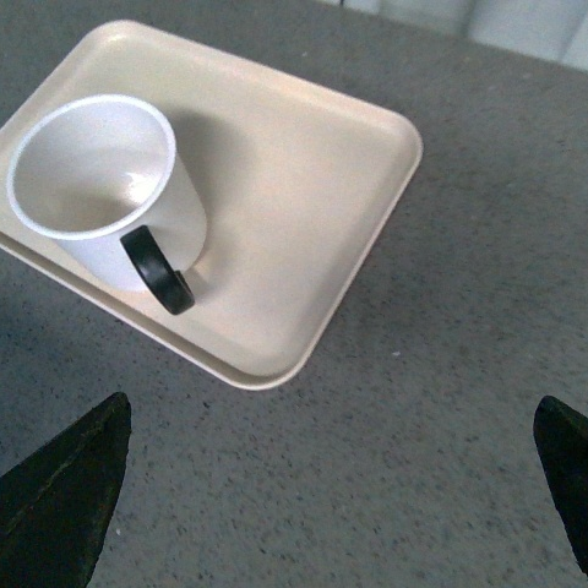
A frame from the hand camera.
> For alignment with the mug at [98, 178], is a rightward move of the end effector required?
No.
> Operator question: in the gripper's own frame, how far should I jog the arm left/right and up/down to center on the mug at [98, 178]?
Move 140 mm to the left and 23 mm down.
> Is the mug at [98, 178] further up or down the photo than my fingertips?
In the photo, the mug at [98, 178] appears further up.
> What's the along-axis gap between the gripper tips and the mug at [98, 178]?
Looks like 248 mm.
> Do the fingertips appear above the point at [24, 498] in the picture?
Yes.
